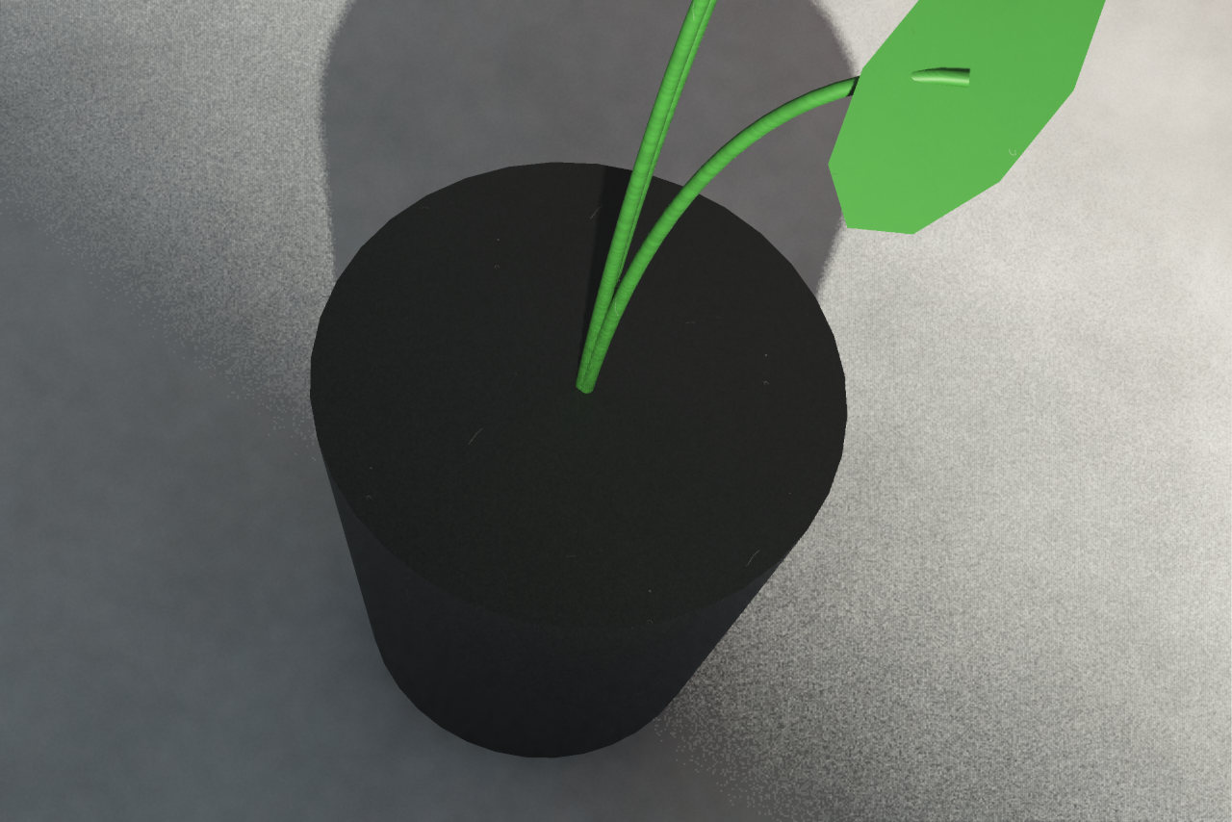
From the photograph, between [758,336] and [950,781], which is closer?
[758,336]

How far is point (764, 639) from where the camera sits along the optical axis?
39.10 inches

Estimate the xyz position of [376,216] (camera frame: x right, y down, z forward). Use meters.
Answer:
(-0.076, -0.062, 1.054)

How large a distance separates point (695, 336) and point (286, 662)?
17.1cm

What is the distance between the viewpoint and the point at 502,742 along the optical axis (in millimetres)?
955

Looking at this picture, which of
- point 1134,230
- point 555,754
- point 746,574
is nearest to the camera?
point 746,574

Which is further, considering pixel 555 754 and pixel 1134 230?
pixel 1134 230

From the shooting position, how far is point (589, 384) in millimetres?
875

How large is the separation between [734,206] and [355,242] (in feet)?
0.41

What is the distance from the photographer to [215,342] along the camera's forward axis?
1.02 metres

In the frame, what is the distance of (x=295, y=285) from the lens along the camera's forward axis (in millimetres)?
1037

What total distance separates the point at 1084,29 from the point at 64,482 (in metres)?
0.38

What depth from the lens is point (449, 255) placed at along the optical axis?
0.90 meters

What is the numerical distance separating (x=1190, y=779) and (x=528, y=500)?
0.25 metres

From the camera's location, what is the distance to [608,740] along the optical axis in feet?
3.16

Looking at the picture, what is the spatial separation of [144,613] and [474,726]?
0.11 metres

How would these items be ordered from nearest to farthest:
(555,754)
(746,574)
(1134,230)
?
(746,574) → (555,754) → (1134,230)

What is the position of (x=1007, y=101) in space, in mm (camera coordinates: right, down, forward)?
(89, -70, 751)

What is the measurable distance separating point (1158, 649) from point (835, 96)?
310 mm

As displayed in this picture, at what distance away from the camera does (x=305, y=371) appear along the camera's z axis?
3.354ft

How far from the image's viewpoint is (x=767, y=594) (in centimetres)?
100.1

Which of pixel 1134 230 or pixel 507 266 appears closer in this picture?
pixel 507 266

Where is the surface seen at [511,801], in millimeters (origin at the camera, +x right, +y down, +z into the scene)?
(-30, 113, 958)
